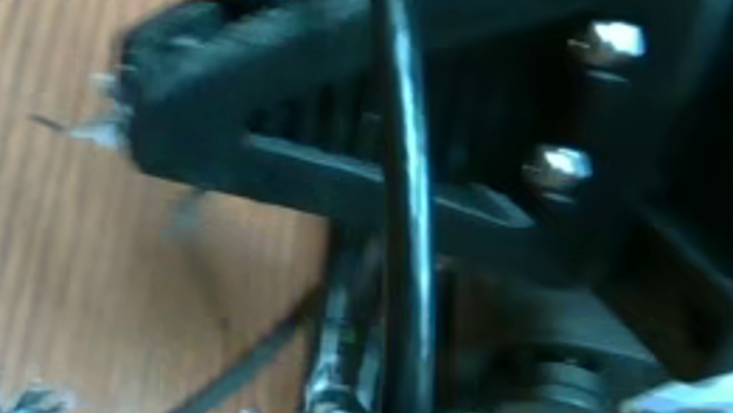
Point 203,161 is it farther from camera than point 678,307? no
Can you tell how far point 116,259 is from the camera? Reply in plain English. It's 0.403 m away.
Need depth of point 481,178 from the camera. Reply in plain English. It's about 0.145 m away.
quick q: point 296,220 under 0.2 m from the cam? no
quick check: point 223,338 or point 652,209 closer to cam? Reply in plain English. Point 652,209, it seems.
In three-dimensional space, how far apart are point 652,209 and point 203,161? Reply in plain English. approx 0.067 m
